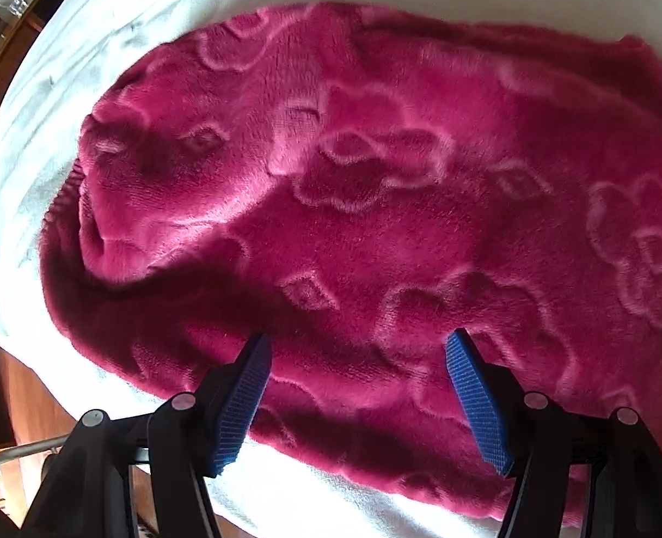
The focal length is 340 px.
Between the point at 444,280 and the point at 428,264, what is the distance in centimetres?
1.0

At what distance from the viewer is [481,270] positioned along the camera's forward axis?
14.1cm

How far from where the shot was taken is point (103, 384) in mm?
225

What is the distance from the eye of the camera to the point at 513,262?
13.7 centimetres

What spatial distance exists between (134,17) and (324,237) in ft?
1.03

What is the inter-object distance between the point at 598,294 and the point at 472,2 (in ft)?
0.70

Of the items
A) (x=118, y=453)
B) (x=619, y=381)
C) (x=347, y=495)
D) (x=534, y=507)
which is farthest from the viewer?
(x=347, y=495)

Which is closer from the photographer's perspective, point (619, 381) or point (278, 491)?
point (619, 381)

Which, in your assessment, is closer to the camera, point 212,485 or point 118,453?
point 118,453

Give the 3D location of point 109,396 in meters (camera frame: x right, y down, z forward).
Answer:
(-0.187, 0.107, 0.224)

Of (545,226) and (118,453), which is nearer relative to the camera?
(118,453)

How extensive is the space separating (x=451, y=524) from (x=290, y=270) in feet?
0.57

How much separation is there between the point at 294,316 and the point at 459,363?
84 millimetres

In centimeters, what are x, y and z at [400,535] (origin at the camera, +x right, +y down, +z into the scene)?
(3.8, 16.3, 15.6)

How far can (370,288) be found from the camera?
0.15 m

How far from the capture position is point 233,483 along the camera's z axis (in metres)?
0.19

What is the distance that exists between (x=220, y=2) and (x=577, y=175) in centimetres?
30.5

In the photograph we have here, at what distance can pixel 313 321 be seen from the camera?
0.527ft

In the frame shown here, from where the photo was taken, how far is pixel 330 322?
0.519 feet

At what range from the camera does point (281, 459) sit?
0.591 feet

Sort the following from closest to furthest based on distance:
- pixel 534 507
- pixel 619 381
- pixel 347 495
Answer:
pixel 534 507 < pixel 619 381 < pixel 347 495

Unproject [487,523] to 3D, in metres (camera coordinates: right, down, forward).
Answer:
(0.086, 0.151, 0.140)

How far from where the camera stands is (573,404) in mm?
121
